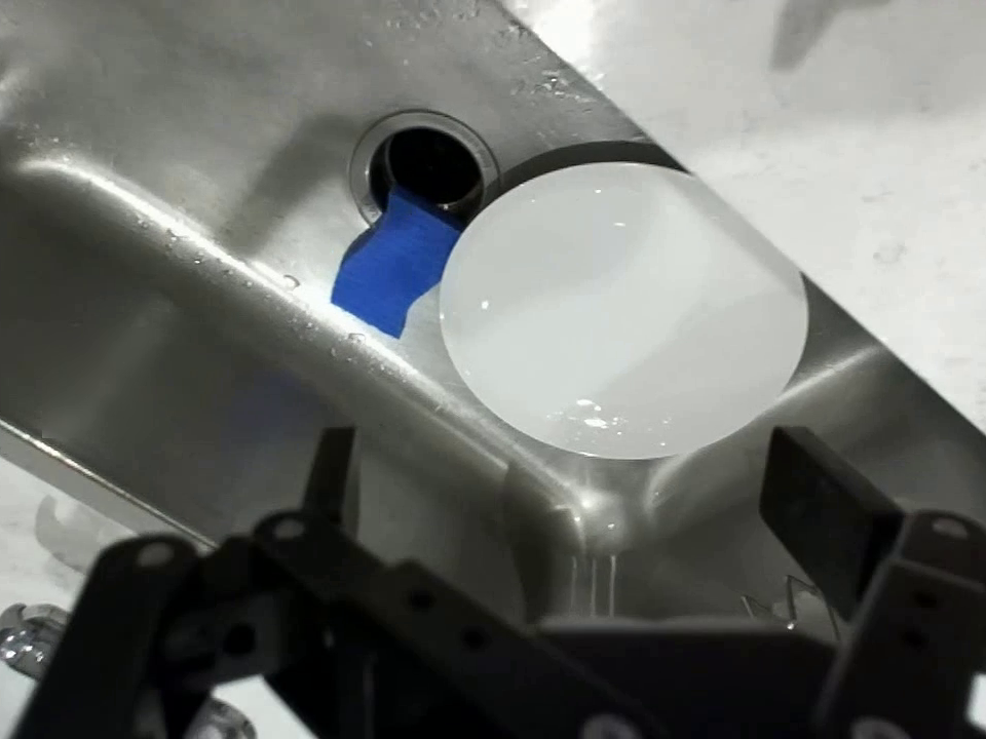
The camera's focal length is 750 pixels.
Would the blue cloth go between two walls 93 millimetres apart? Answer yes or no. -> Yes.
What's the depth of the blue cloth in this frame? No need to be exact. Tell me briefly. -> Depth: 600 millimetres.
